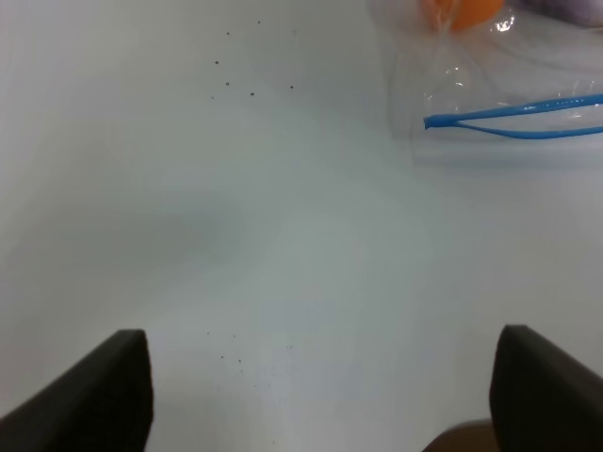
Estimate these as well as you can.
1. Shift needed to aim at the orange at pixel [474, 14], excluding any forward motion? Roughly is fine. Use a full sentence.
Before approaching the orange at pixel [474, 14], the arm must first move 0.10m to the right and 0.06m up.
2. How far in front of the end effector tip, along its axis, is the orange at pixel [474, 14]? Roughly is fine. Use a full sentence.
Ignoring sideways offset, the orange at pixel [474, 14] is ahead of the fingertips along the gripper's axis by 0.27m.
